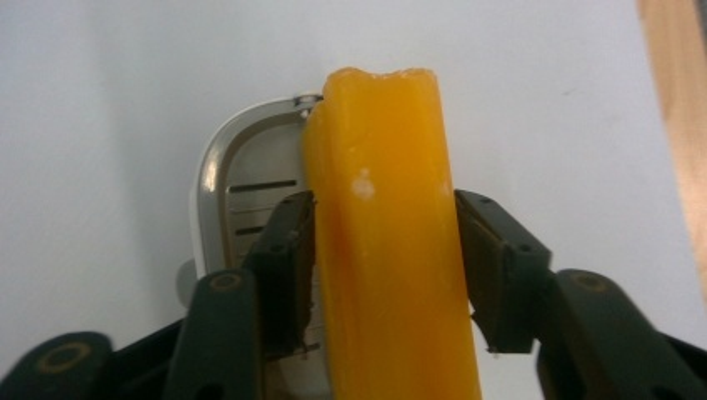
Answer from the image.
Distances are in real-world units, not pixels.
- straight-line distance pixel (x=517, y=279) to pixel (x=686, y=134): 24.2 cm
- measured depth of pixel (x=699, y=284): 20.0 cm
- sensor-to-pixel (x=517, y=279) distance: 7.1 cm
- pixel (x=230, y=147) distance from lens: 12.5 cm
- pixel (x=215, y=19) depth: 17.6 cm
